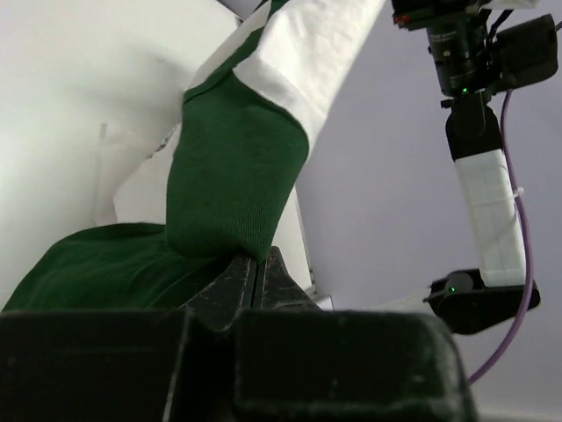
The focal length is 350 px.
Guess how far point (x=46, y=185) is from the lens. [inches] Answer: Point (x=46, y=185) sits about 15.9 in away.
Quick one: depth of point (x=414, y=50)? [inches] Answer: 31.9 in from the camera.
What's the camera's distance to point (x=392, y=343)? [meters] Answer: The camera is 0.032 m from point (x=392, y=343).
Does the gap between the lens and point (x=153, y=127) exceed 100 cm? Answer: no
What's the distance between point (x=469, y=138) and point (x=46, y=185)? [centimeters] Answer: About 51.5 cm.
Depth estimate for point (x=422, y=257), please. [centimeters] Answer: The depth is 82.4 cm.
